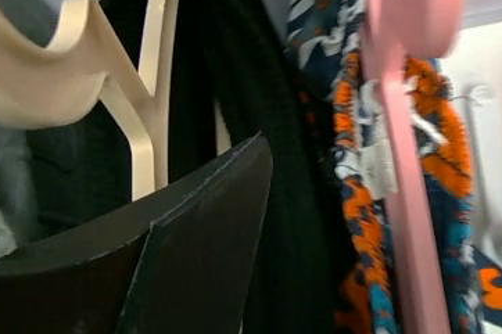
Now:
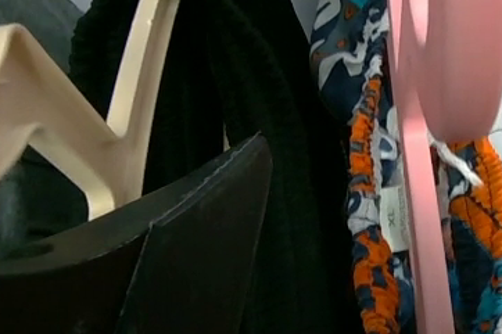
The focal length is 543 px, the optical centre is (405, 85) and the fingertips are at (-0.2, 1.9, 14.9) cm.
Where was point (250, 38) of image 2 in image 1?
[243, 21]
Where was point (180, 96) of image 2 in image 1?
[178, 76]
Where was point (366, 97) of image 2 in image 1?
[347, 68]
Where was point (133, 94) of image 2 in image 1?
[156, 64]
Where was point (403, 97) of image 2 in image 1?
[384, 55]
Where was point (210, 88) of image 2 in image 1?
[204, 70]
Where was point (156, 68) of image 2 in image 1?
[168, 47]
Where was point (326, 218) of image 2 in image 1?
[316, 169]
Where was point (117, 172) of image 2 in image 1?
[149, 125]
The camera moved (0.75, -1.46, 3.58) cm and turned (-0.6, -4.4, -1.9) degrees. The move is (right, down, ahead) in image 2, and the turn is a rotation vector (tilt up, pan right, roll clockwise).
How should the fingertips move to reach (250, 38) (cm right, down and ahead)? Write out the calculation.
Match in image 1: (243, 21)
Lens distortion: small
Without the rotation = (243, 21) rotated by (0.6, 4.4, 1.9) degrees = (290, 12)
Disparity in x = 290 - 250 = 40 px
Pixels from centre = 290 - 405 = -115 px
Depth = (focal length · move right - pixels from centre · move ahead) / disparity = (543 · 0.75 - (-115) · 3.58) / 40 = (407.25 - (-411.7)) / 40 = 818.95 / 40 = 20.5 cm
Right of the camera = (x - centre x) · depth / focal length = (250 - 405) · 20.5 / 543 = -5.9 cm
Down from the camera = (y - centre y) · depth / focal length = (38 - 85) · 20.5 / 543 = -1.8 cm
From the fingertips = (right, down, depth) - fingertips = (-5.9, -1.8, 20.5) - (-0.2, 1.9, 14.9) = (-5.7, -3.7, 5.6) cm
Would closing now pinch that exact spot? no
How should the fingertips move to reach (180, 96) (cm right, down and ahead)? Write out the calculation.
Match in image 1: (178, 76)
Lens distortion: small
Without the rotation = (178, 76) rotated by (0.6, 4.4, 1.9) degrees = (226, 64)
Disparity in x = 226 - 180 = 46 px
Pixels from centre = 226 - 405 = -179 px
Depth = (focal length · move right - pixels from centre · move ahead) / disparity = (543 · 0.75 - (-179) · 3.58) / 46 = (407.25 - (-640.82)) / 46 = 1048.07 / 46 = 22.8 cm
Right of the camera = (x - centre x) · depth / focal length = (180 - 405) · 22.8 / 543 = -9.4 cm
Down from the camera = (y - centre y) · depth / focal length = (96 - 85) · 22.8 / 543 = 0.5 cm
From the fingertips = (right, down, depth) - fingertips = (-9.4, 0.5, 22.8) - (-0.2, 1.9, 14.9) = (-9.2, -1.4, 7.9) cm
Would closing now pinch that exact spot? no
